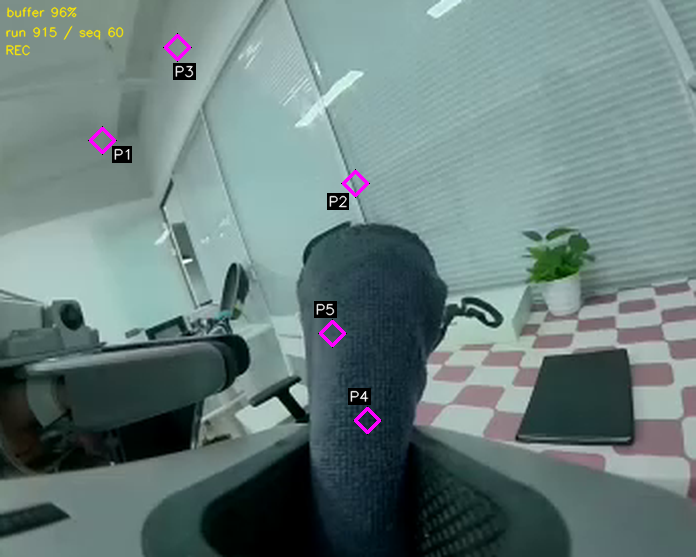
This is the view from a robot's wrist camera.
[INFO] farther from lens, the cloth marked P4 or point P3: point P3
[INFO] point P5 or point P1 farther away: point P1
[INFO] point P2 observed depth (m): 1.19
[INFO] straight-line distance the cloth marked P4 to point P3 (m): 2.93
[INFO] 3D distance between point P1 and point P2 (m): 3.94
